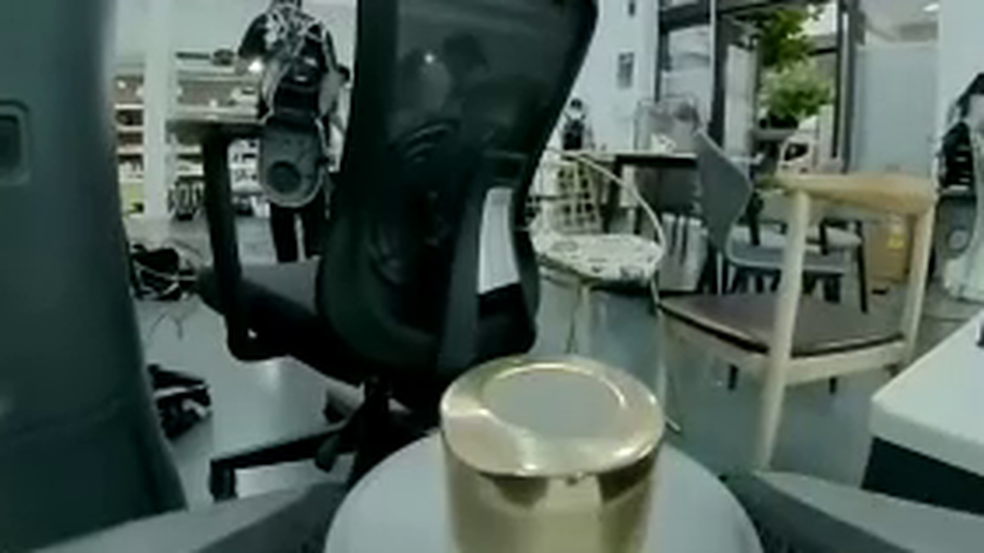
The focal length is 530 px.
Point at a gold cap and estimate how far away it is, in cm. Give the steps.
Location: (544, 442)
Endpoints: (449, 474), (649, 474)
Apparent span = 649 - 449 = 200 px
Real span ≈ 2.5 cm
Distance from the camera = focal length × real span / apparent span = 530 × 2.5 / 200 = 6.6 cm
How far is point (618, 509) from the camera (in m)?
0.062
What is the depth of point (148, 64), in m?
3.786
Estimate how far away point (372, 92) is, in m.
0.619
